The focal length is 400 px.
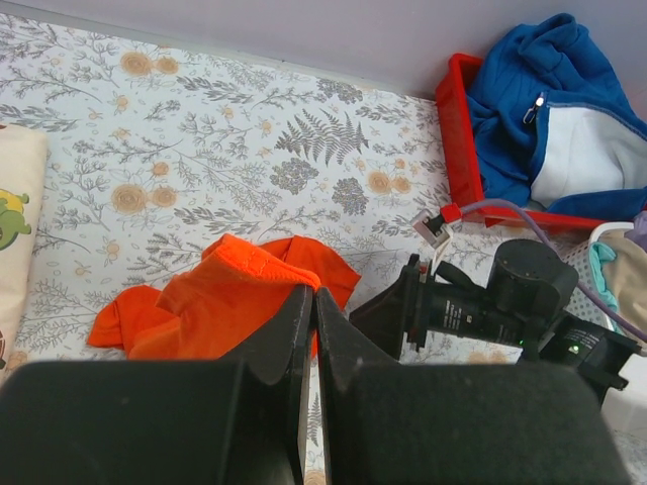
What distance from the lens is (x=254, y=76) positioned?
1.972ft

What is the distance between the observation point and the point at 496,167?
0.648m

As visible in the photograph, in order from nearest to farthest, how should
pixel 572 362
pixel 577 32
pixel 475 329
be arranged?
pixel 572 362, pixel 475 329, pixel 577 32

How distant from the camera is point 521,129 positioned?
0.626 meters

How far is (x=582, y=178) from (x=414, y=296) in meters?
0.433

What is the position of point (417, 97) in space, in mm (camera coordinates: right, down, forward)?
(181, -266, 706)

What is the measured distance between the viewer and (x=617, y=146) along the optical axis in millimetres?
643

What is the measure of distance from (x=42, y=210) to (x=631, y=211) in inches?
34.33

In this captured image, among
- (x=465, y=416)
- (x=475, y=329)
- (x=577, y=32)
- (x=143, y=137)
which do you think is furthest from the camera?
(x=577, y=32)

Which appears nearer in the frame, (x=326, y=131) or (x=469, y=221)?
(x=326, y=131)

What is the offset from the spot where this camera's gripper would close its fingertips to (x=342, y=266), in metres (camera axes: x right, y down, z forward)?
(0.038, 0.009, 0.394)

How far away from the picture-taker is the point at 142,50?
0.551 meters

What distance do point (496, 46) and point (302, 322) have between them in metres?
0.679

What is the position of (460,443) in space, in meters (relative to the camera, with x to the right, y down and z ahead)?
(0.011, 0.015, 0.029)

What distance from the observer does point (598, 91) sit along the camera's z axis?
2.225 feet

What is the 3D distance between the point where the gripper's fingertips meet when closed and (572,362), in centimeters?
31.7

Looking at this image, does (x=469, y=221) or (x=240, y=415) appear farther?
(x=469, y=221)

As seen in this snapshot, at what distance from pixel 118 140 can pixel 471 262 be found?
0.543m

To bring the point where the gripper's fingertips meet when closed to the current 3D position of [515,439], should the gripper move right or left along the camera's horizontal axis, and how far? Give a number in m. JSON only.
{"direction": "right", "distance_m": 0.016}

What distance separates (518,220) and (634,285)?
0.610 ft

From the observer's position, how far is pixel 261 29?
1.923 ft

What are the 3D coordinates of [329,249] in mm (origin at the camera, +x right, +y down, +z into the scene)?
(18, 4, 543)

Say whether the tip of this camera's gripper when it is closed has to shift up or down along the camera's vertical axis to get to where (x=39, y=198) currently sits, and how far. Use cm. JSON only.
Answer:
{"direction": "up", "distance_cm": 7.1}

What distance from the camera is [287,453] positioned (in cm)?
6.3

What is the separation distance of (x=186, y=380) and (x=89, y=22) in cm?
66.7

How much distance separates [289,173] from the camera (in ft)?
1.875

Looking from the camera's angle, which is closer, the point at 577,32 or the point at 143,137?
the point at 143,137
